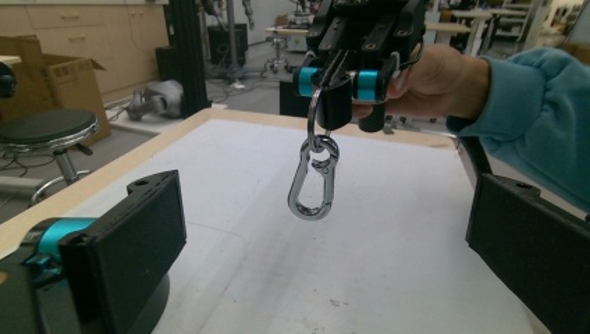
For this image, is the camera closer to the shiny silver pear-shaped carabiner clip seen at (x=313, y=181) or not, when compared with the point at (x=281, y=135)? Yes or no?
Yes

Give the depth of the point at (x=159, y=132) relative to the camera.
Approx. 208.9 centimeters

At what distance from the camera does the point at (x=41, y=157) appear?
Approx. 182.2 centimeters

